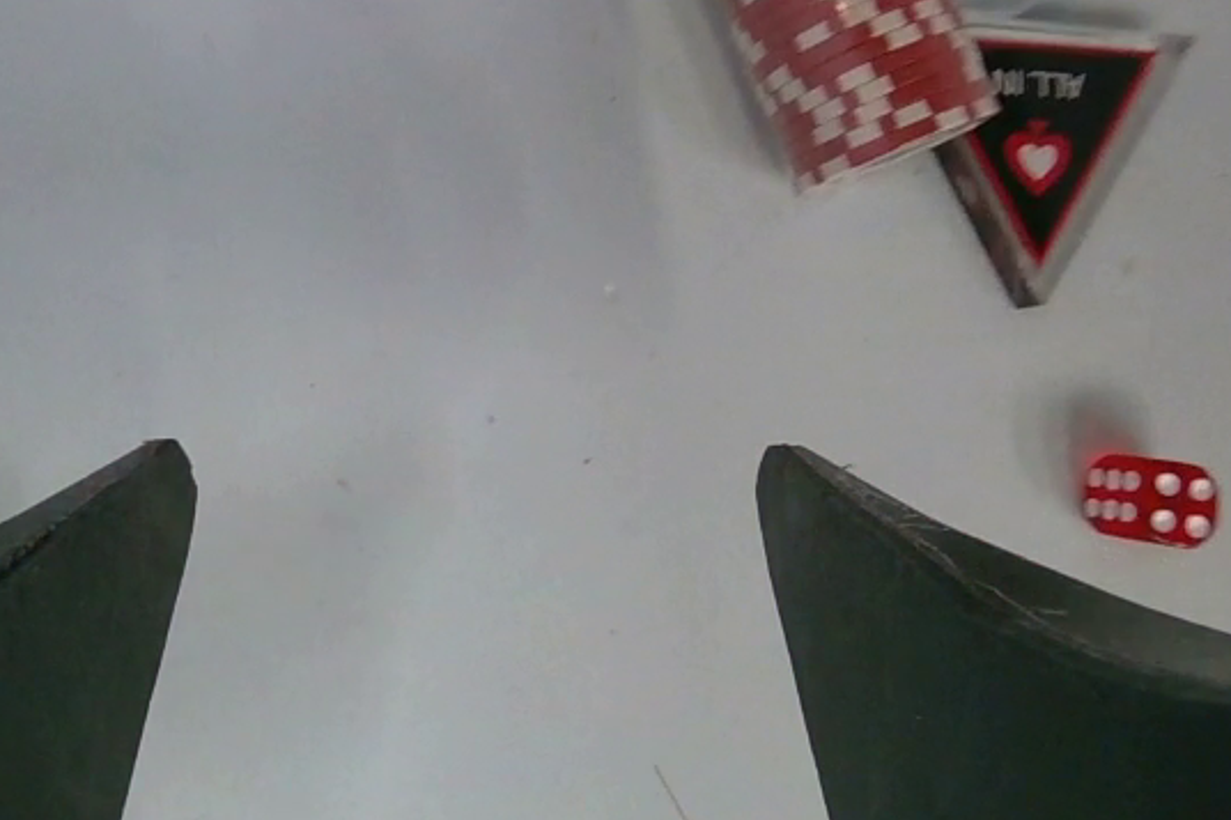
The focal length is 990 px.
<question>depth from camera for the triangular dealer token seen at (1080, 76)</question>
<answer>Along the camera's viewing axis, the triangular dealer token seen at (1080, 76) is 8 in out.</answer>
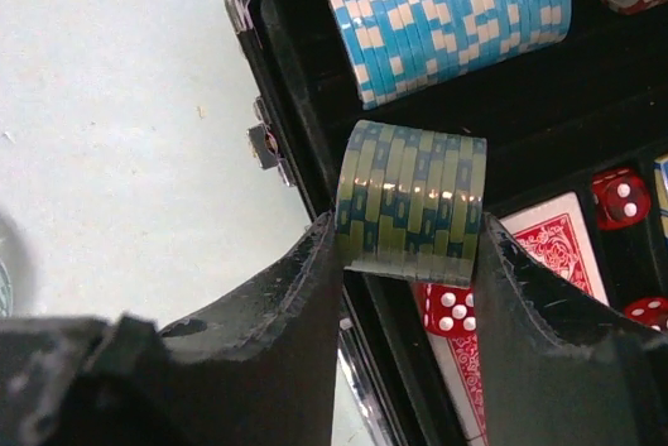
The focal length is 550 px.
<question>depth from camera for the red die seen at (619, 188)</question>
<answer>Along the camera's viewing axis, the red die seen at (619, 188) is 7 in out.</answer>
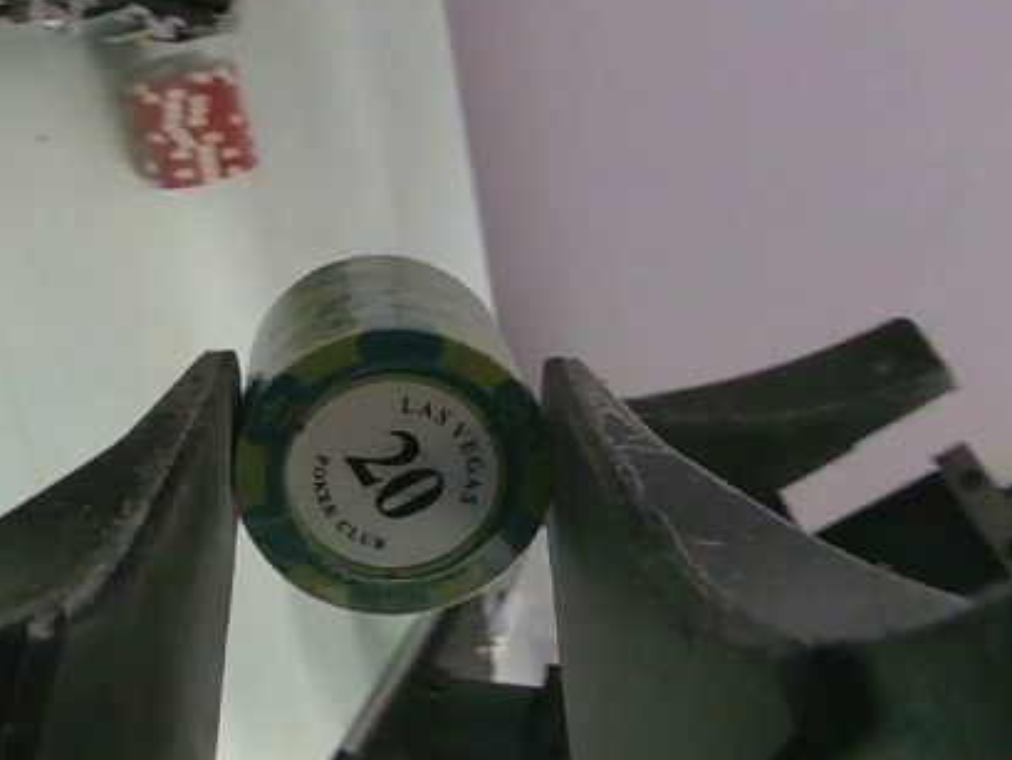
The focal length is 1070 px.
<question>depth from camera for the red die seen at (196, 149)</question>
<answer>Along the camera's viewing axis, the red die seen at (196, 149) is 14 in out.</answer>
